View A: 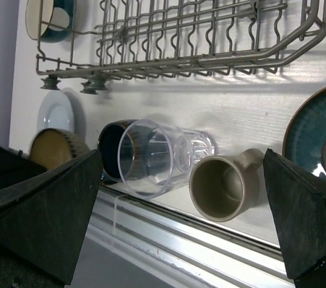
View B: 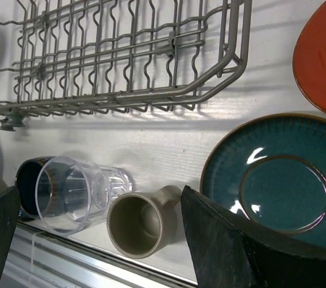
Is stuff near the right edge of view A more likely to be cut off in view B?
no
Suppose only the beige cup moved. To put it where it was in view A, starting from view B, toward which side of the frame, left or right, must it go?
right
